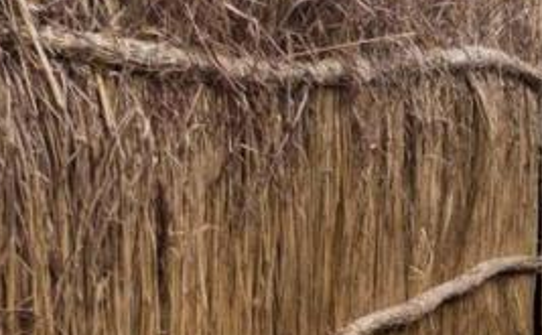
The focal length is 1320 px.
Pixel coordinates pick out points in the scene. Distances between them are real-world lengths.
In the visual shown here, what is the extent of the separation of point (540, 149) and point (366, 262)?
221 cm

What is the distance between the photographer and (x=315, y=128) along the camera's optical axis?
4.14m

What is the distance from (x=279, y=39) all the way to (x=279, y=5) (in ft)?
0.34

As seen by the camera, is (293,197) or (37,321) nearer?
(37,321)

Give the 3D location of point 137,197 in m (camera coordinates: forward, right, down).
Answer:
(3.28, -0.33, 0.08)

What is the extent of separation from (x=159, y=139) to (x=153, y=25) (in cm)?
29

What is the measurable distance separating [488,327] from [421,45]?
147cm

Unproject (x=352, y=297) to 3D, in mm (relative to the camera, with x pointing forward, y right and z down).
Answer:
(4488, 277, 443)

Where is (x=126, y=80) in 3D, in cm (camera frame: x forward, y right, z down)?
(325, -35, -21)

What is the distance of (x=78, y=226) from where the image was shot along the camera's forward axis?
3.09 m

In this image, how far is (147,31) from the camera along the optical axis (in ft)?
11.0

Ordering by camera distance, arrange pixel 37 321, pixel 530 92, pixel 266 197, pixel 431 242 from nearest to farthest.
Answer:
pixel 37 321, pixel 266 197, pixel 431 242, pixel 530 92

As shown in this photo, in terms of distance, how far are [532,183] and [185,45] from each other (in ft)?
10.6

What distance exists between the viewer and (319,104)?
4158 mm

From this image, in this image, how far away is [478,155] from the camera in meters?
5.51

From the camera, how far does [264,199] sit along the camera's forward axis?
153 inches

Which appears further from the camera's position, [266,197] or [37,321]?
[266,197]

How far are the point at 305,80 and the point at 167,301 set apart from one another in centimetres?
90

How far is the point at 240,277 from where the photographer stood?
3799 mm

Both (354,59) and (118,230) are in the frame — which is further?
(354,59)

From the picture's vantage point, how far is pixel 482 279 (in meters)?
5.55

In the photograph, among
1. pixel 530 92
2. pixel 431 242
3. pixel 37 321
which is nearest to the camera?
pixel 37 321

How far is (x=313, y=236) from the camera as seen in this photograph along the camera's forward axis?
419 centimetres
